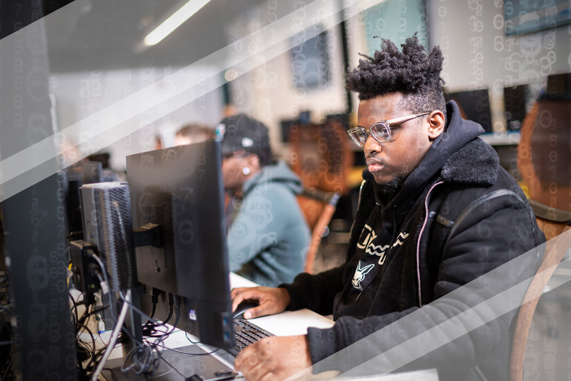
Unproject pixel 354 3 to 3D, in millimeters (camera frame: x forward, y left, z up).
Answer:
(4109, -677, 1838)

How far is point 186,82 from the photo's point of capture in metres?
7.29

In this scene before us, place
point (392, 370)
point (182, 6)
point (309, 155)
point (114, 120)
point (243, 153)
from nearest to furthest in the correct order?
point (392, 370)
point (243, 153)
point (309, 155)
point (182, 6)
point (114, 120)

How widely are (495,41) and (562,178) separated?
1085 mm

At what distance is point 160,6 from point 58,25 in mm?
1299

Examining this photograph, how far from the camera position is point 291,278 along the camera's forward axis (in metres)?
2.01

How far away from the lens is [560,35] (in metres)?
2.54

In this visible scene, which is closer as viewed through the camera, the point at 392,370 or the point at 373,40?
the point at 392,370

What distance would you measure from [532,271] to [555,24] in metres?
2.26

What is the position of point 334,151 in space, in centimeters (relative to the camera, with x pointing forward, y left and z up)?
(314, -37, 29)

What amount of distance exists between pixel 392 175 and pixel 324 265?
86.8 inches

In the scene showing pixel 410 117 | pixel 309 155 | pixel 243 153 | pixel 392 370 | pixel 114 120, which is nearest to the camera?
pixel 392 370

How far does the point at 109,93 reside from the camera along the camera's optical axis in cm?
667

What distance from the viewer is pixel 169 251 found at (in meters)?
0.86

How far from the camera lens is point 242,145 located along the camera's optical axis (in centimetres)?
212

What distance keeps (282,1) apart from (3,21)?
14.9 ft

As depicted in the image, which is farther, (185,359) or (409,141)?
(409,141)

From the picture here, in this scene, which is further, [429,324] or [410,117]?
[410,117]

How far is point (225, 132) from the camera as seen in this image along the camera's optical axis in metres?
2.13

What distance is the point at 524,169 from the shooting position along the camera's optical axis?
238 centimetres

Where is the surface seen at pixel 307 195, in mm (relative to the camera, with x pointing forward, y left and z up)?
(2391, -124, -29)

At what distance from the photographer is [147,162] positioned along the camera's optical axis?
3.11 feet

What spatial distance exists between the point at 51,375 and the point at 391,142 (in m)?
0.97
